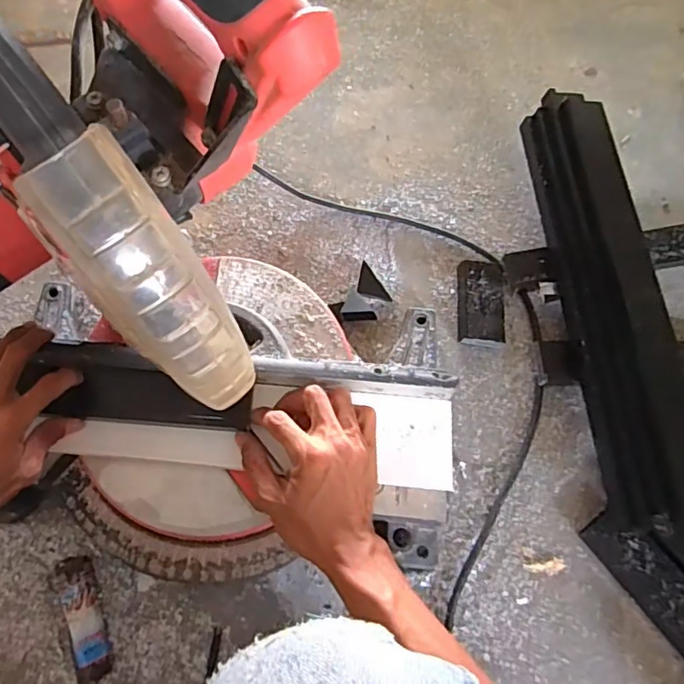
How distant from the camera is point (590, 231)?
1.927 feet

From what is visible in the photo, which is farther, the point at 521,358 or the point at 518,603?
the point at 521,358

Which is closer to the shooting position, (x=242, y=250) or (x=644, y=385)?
(x=644, y=385)

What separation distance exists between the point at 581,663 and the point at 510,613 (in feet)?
0.217

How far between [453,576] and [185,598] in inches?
9.92

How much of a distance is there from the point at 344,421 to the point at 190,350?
0.815 feet

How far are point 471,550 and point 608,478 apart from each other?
14.3 cm

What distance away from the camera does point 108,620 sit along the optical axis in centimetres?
51.9

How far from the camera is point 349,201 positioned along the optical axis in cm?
67.1

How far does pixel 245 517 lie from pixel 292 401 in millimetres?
109

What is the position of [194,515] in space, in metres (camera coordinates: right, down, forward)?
(-0.131, 0.150, 0.488)

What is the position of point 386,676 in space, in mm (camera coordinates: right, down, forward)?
(14, 118, 212)

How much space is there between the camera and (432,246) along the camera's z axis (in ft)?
2.162

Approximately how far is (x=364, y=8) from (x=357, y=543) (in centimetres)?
71.0

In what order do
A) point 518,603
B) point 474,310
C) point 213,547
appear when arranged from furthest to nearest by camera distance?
point 474,310
point 518,603
point 213,547

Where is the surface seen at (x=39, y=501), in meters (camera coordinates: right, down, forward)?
(-0.304, 0.158, 0.541)

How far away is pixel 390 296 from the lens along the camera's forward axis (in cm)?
63.4

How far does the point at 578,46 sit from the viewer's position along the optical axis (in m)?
0.764

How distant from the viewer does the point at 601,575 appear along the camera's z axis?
0.561 metres

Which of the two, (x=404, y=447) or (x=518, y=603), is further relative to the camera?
(x=518, y=603)

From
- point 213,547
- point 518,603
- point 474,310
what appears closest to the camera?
point 213,547

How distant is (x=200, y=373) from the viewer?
0.243 m

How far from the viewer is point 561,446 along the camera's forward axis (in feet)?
1.955
